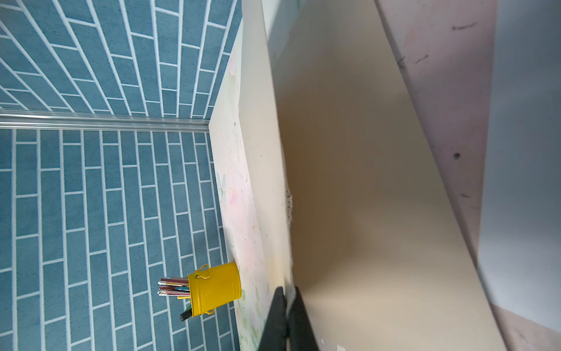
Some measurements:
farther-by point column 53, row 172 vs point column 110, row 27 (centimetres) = 16.8
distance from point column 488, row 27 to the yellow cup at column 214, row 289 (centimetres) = 55.8
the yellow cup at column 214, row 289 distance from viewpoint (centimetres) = 47.5
